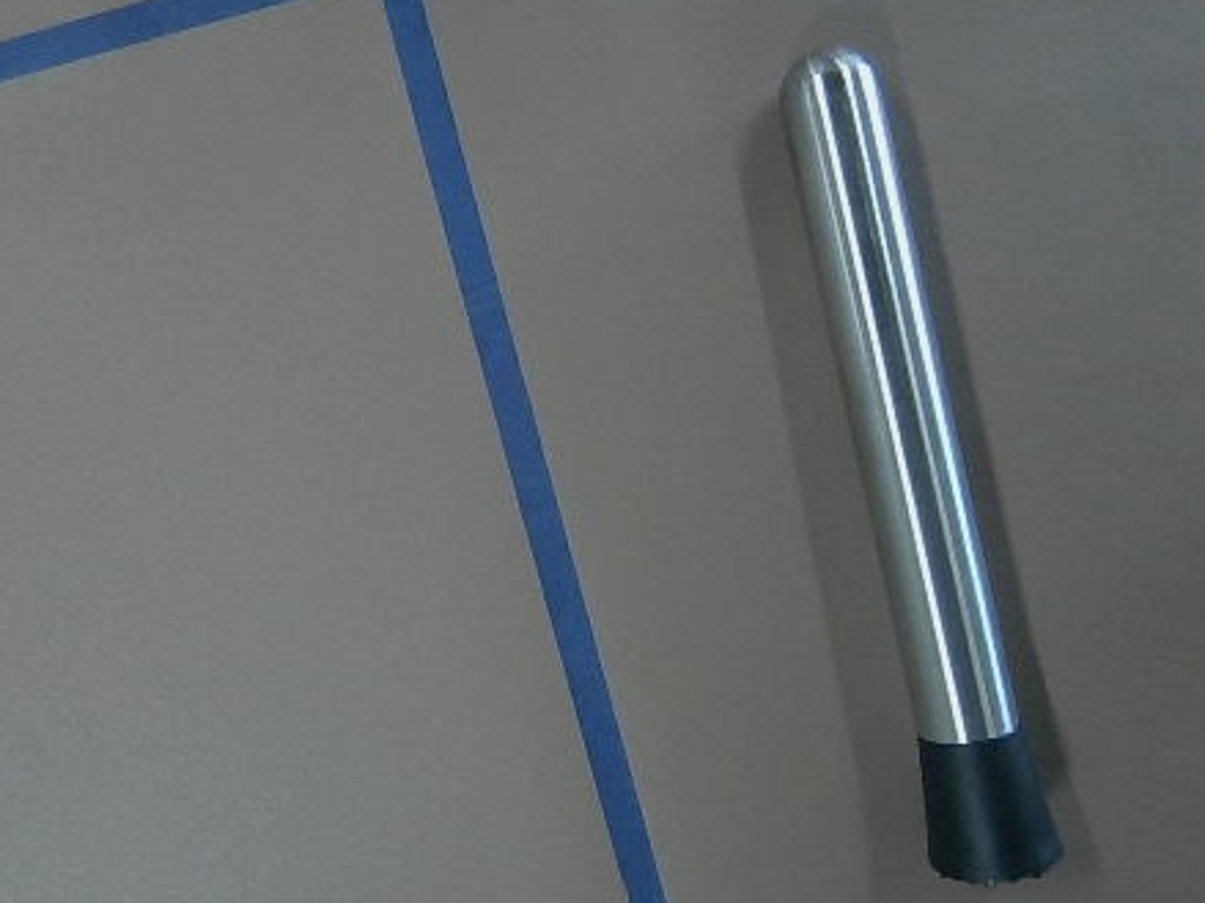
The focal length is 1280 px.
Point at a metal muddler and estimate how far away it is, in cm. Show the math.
Location: (989, 830)
Endpoints: (809, 58), (1001, 879)
Span in the image = √((1001 − 809)² + (879 − 58)²) = 843 px
Real span ≈ 21.0 cm
Depth = focal length × real span / span in the image = 1280 × 21.0 / 843 = 31.9 cm
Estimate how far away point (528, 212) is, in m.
0.330
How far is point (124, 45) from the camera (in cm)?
32.8
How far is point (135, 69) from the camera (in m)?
0.329
